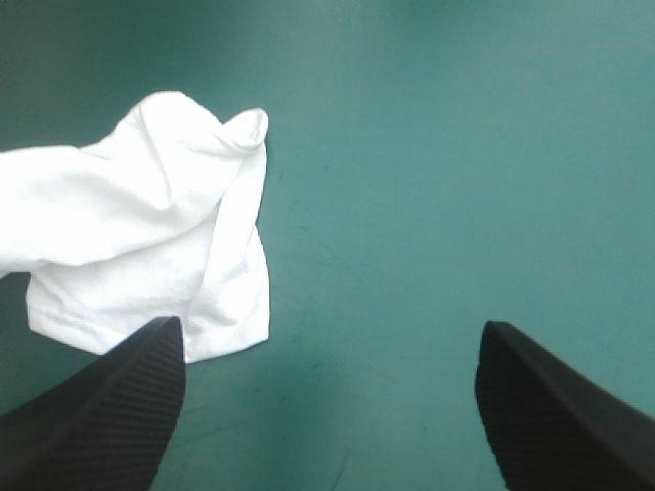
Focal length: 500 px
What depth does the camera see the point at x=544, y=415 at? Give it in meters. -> 0.090
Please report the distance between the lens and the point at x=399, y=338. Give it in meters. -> 0.375
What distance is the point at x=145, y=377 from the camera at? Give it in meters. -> 0.098
